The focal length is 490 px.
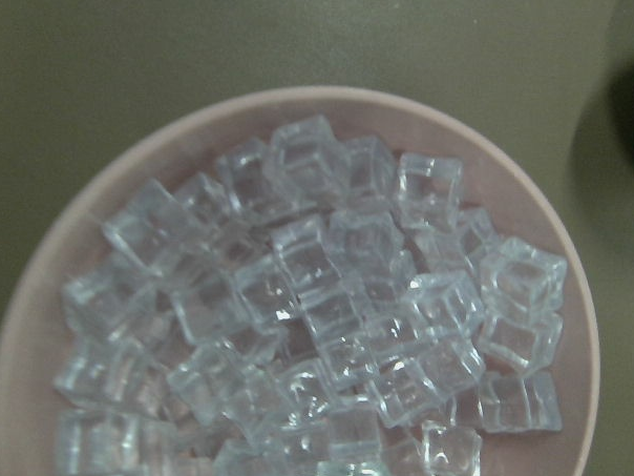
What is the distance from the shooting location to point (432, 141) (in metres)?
0.166

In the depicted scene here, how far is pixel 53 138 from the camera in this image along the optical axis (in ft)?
0.710

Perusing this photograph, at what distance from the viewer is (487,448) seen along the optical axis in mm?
212

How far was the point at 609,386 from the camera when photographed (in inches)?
12.11

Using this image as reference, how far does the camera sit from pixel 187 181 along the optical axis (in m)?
0.169

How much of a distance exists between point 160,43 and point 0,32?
66mm

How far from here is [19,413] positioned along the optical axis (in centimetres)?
13.9

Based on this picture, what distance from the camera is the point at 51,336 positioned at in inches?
5.98

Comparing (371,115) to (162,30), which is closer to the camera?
(371,115)

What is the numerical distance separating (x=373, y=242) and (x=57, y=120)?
15.1 cm

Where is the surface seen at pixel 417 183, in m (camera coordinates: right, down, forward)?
(0.038, -0.020, 0.182)

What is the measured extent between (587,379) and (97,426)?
6.96 inches

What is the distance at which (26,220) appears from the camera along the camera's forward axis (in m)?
0.216

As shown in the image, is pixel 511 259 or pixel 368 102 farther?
pixel 511 259

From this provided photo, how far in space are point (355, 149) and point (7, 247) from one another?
16.1 centimetres

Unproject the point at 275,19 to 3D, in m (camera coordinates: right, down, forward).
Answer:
(-0.020, -0.107, 0.239)

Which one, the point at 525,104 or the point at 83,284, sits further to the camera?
the point at 525,104

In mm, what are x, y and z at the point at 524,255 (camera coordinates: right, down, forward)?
(78, 7, 183)

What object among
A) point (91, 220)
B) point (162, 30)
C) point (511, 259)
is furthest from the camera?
point (162, 30)

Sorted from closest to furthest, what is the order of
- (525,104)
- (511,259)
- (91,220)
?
(91,220) < (511,259) < (525,104)

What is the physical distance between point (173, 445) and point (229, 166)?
0.364 feet

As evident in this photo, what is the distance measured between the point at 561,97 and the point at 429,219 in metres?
0.158

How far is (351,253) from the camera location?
0.193 metres
